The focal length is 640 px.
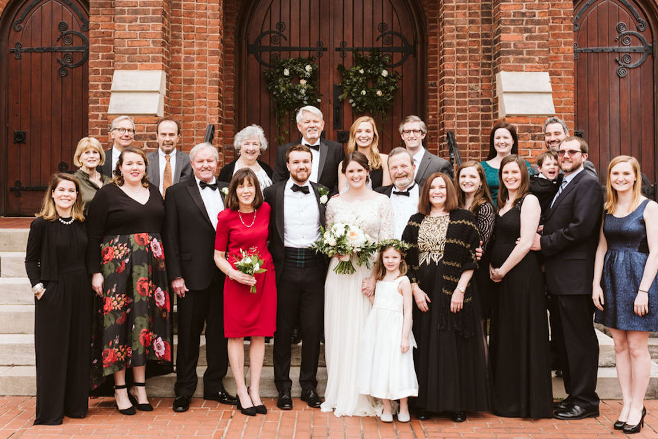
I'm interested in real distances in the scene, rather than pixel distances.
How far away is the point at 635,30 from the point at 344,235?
700cm

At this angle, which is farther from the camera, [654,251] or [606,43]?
[606,43]

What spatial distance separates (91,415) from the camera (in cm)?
486

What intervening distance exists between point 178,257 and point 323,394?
1.68m

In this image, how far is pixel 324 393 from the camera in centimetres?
539

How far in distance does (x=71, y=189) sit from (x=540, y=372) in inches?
148

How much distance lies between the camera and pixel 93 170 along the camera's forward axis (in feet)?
18.0

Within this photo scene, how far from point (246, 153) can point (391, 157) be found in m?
1.37

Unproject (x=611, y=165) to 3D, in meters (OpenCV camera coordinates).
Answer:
(2.03, -0.39, 4.56)

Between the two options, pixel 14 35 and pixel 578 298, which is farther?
pixel 14 35

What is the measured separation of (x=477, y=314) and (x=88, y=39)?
24.2 ft

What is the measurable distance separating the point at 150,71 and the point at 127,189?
3.34 m

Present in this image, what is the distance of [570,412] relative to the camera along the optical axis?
4.76 m

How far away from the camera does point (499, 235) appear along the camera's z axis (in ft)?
16.1

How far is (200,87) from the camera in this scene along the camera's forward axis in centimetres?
822

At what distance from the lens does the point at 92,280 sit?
4851 millimetres

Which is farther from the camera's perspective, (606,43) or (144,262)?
(606,43)

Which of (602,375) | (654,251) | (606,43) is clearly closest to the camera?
(654,251)

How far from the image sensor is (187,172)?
607cm

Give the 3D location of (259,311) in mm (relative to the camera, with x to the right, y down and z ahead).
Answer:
(-537, 705, 4905)

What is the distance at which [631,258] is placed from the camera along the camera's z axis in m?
4.49

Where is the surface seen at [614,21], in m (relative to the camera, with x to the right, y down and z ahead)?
(4.21, -2.92, 9.34)

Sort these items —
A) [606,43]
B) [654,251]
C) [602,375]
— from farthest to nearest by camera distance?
[606,43], [602,375], [654,251]
